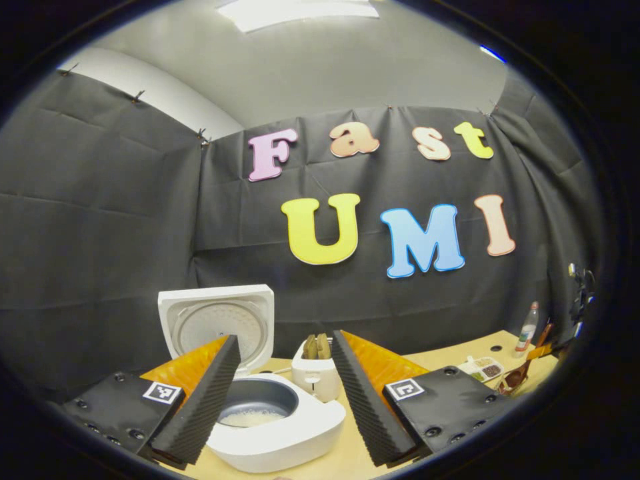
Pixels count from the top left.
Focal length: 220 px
Relative to the camera, the point at <197, 193> sits at a depth of 116.3 cm.
Straight-line distance, the point at <197, 193> to the toaster at <313, 377>: 129.6 cm.
In this image, the point at <369, 91> is behind the point at <221, 197> by roughly 81.9 cm.
The distance between the lens and the toaster at <313, 377> is 50.1 cm.
